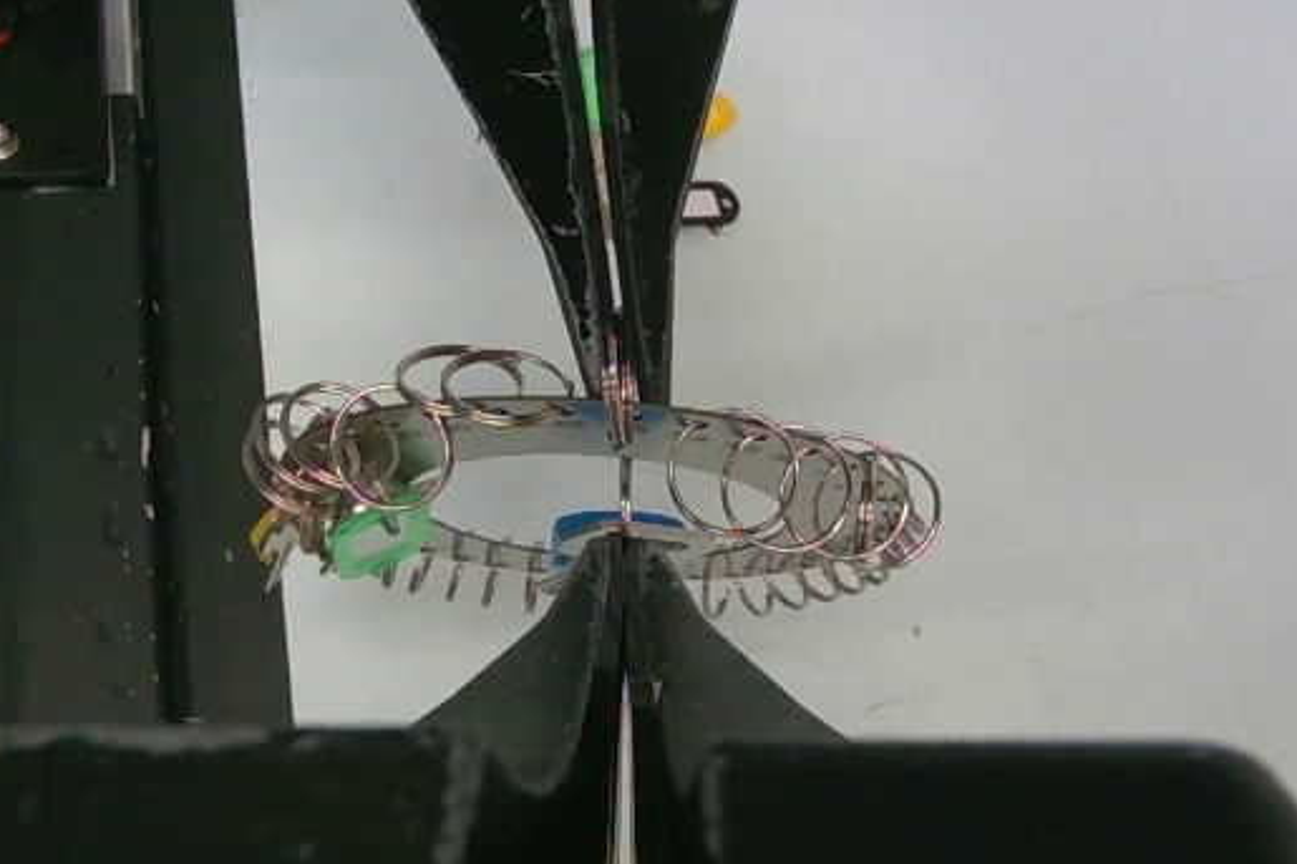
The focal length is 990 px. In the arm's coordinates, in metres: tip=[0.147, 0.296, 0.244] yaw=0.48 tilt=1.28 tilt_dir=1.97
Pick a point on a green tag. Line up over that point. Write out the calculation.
Green tag: pixel (373, 540)
Spot straight below the gripper: (474, 720)
Gap right in the image ≈ -0.038 m
Gap up in the image ≈ 0.023 m
Image right, in the arm's axes = (cos(yaw), sin(yaw)) = (cos(0.48), sin(0.48)) = (0.887, 0.462)
Image up, in the arm's axes = (-sin(yaw), cos(yaw)) = (-0.462, 0.887)
Move = gap right · image right + gap up · image up = -0.038 · (0.887, 0.462) + 0.023 · (-0.462, 0.887) = (-0.044, 0.003) m
Goal = tip + move = (0.147, 0.296) + (-0.044, 0.003) = (0.103, 0.299) m
Length of the move = √((-0.044)² + 0.003²) = 0.044 m
Lined up to begin with (within 0.02 m)? 0.044 ≥ 0.02, so no
